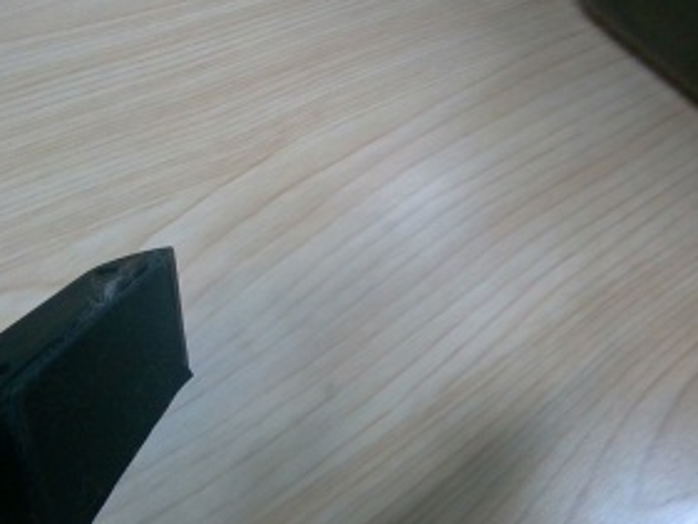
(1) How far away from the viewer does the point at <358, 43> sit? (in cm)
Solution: Approx. 19.1 centimeters
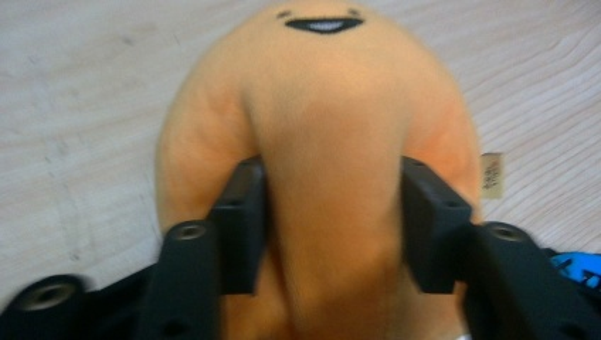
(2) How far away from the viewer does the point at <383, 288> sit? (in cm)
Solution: Approx. 9.1 centimeters
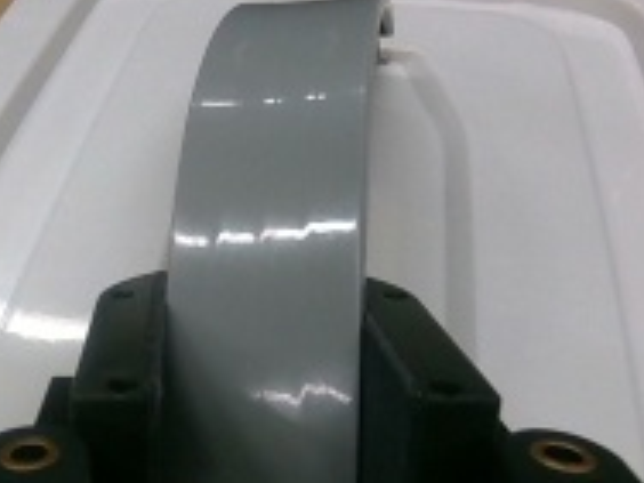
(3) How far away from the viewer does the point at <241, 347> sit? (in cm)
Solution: Approx. 9.8 centimeters
